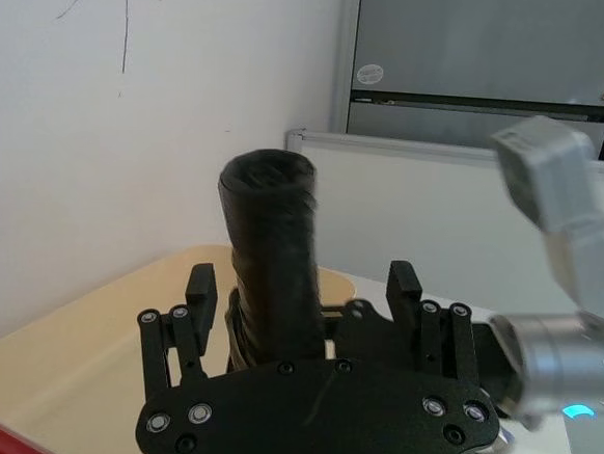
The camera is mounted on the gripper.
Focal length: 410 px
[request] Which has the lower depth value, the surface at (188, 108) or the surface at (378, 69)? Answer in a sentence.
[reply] I'd say the surface at (188, 108).
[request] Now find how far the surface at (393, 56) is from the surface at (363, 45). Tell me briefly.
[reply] Somewhere around 8.7 cm.
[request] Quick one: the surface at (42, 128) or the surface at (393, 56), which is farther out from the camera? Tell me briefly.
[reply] Farther: the surface at (393, 56)
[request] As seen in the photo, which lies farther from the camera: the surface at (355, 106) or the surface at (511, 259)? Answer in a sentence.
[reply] The surface at (355, 106) is the farther one.
